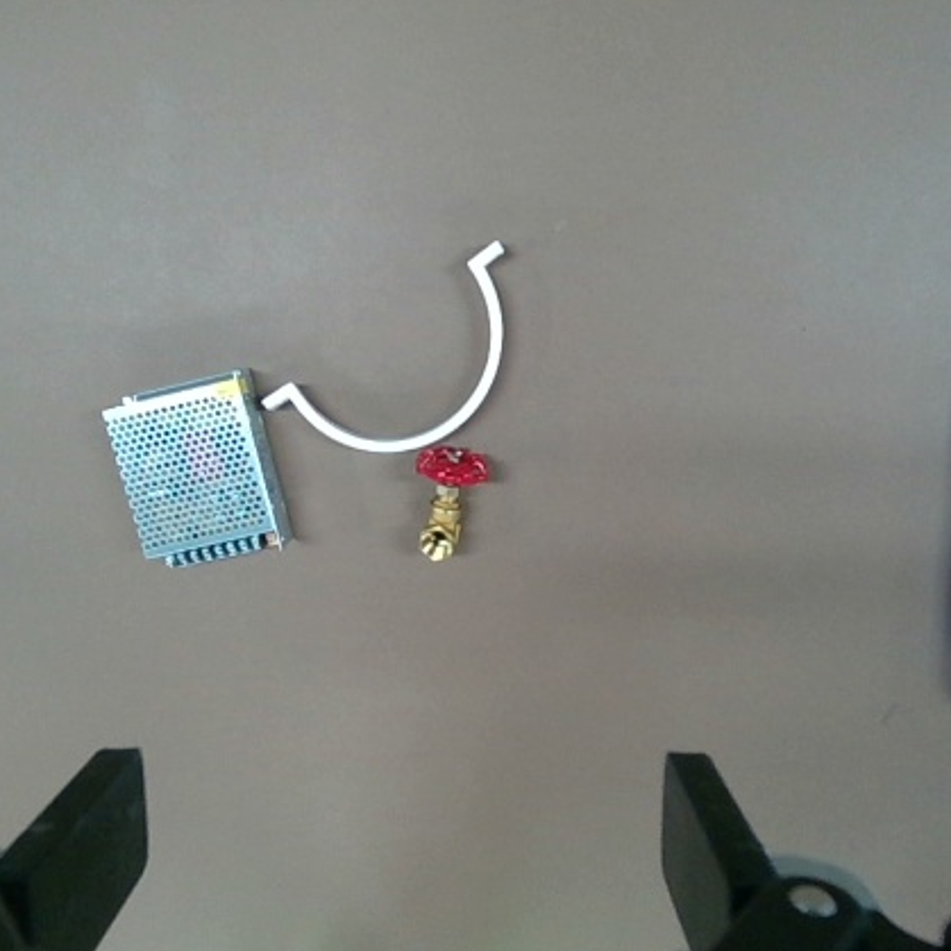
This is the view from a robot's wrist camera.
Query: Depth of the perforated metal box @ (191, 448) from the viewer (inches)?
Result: 23.9 inches
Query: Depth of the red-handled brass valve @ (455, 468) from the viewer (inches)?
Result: 23.7 inches
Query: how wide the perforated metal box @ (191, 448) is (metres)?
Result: 0.103 metres
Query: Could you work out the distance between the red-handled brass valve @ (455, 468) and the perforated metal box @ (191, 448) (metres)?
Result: 0.182 metres
